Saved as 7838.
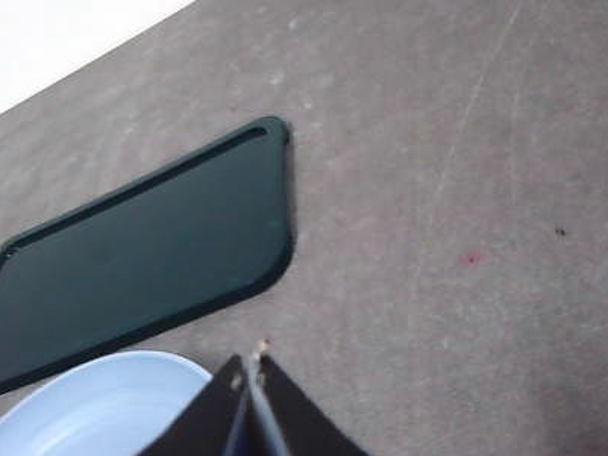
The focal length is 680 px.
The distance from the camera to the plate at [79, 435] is 347 mm.
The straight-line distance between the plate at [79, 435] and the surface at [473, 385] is 204 mm.
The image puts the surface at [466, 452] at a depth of 251 mm.
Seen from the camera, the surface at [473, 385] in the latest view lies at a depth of 268 mm.
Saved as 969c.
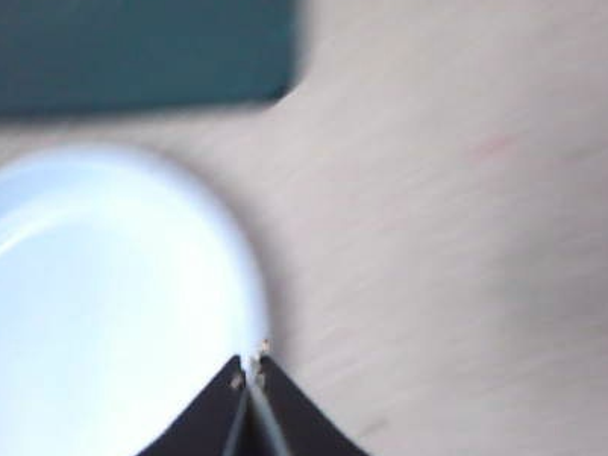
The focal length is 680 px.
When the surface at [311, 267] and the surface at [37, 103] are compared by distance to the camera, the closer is the surface at [311, 267].
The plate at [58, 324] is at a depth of 338 mm.
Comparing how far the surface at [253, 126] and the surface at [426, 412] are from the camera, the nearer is the surface at [426, 412].
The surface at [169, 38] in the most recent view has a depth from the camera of 372 mm.
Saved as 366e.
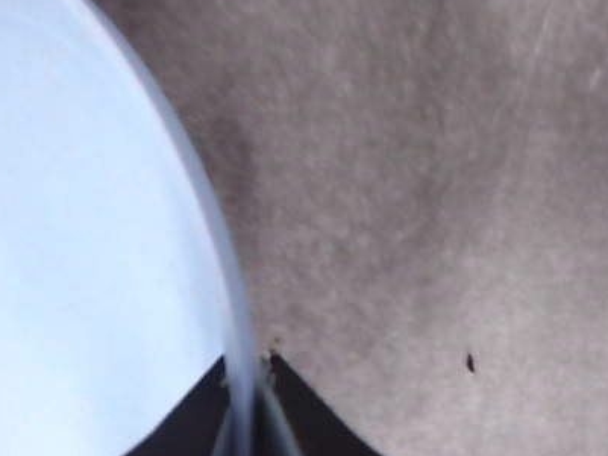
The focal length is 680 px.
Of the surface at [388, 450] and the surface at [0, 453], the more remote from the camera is the surface at [388, 450].
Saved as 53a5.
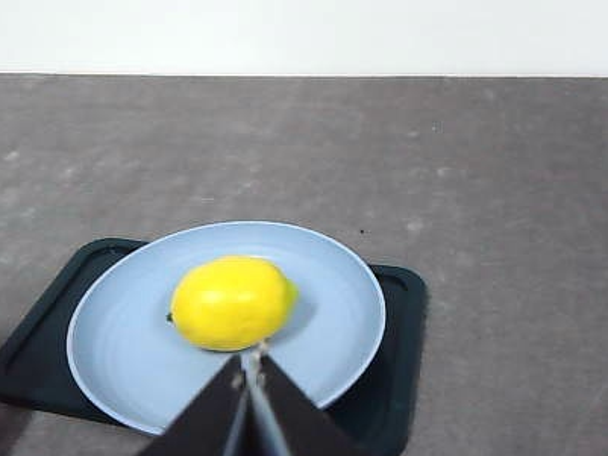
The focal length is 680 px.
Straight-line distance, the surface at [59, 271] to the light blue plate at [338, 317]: 232 mm.
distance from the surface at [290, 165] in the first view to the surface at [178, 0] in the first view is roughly 433 mm
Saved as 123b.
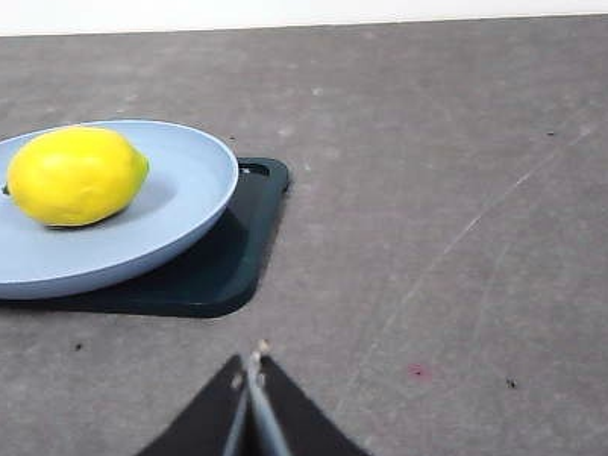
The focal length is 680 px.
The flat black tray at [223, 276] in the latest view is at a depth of 363 mm.
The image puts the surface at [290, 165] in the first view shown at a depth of 437 mm.
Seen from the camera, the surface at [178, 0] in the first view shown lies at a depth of 783 mm.
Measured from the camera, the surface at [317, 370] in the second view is 303 mm away.
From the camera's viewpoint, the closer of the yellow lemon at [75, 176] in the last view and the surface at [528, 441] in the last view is the surface at [528, 441] in the last view.
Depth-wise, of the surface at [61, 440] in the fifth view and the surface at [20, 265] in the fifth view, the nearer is the surface at [61, 440] in the fifth view.
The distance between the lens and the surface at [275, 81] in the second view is 348 mm.
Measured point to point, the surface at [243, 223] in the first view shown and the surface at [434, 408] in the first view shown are 178 mm apart.
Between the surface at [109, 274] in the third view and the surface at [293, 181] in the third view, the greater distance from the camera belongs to the surface at [293, 181] in the third view.
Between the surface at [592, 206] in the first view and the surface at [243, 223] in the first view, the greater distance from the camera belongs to the surface at [243, 223] in the first view.
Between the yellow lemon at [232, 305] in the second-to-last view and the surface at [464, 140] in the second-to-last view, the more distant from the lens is the surface at [464, 140] in the second-to-last view.
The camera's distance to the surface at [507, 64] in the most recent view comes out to 632 mm.
